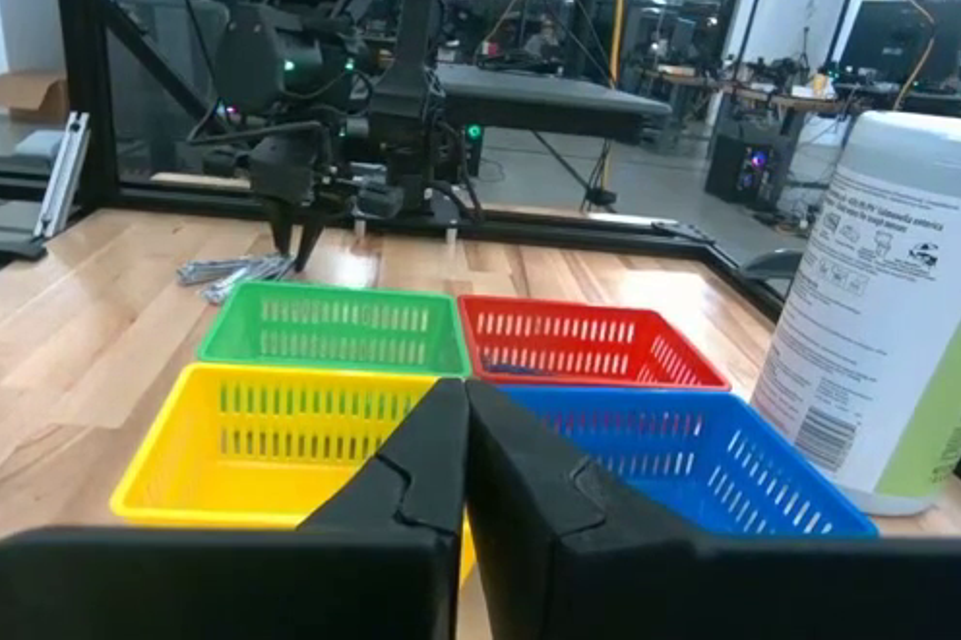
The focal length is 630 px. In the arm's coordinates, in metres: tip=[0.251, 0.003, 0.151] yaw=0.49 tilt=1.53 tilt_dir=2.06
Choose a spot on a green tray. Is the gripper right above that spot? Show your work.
Green tray: pixel (309, 326)
Spot straight below the gripper: below the picture
Gap right in the picture ≈ -0.073 m
Gap up in the picture ≈ 0.307 m
Picture right, in the arm's axes = (cos(yaw), sin(yaw)) = (cos(0.49), sin(0.49)) = (0.882, 0.471)
Picture up, in the arm's axes = (-sin(yaw), cos(yaw)) = (-0.471, 0.882)
Move = gap right * picture right + gap up * picture up = -0.073 * (0.882, 0.471) + 0.307 * (-0.471, 0.882) = (-0.209, 0.236) m
Goal = tip + move = (0.251, 0.003) + (-0.209, 0.236) = (0.042, 0.239) m
Distance to move = sqrt((-0.209)^2 + 0.236^2) = 0.315 m
Lined up (within 0.02 m)? 0.315 >= 0.02, so no
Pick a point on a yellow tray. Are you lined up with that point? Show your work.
Yellow tray: pixel (266, 433)
Spot straight below the gripper: below the picture
Gap right in the picture ≈ -0.078 m
Gap up in the picture ≈ 0.192 m
Picture right, in the arm's axes = (cos(yaw), sin(yaw)) = (cos(0.49), sin(0.49)) = (0.882, 0.471)
Picture up, in the arm's axes = (-sin(yaw), cos(yaw)) = (-0.471, 0.882)
Move = gap right * picture right + gap up * picture up = -0.078 * (0.882, 0.471) + 0.192 * (-0.471, 0.882) = (-0.159, 0.133) m
Goal = tip + move = (0.251, 0.003) + (-0.159, 0.133) = (0.092, 0.136) m
Distance to move = sqrt((-0.159)^2 + 0.133^2) = 0.207 m
Lined up (within 0.02 m)? 0.207 >= 0.02, so no
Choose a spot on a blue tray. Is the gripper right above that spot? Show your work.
Blue tray: pixel (686, 445)
Spot straight below the gripper: below the picture
Gap right in the picture ≈ 0.159 m
Gap up in the picture ≈ 0.204 m
Picture right, in the arm's axes = (cos(yaw), sin(yaw)) = (cos(0.49), sin(0.49)) = (0.882, 0.471)
Picture up, in the arm's axes = (-sin(yaw), cos(yaw)) = (-0.471, 0.882)
Move = gap right * picture right + gap up * picture up = 0.159 * (0.882, 0.471) + 0.204 * (-0.471, 0.882) = (0.044, 0.255) m
Goal = tip + move = (0.251, 0.003) + (0.044, 0.255) = (0.295, 0.258) m
Distance to move = sqrt(0.044^2 + 0.255^2) = 0.259 m
Lined up (within 0.02 m)? 0.259 >= 0.02, so no
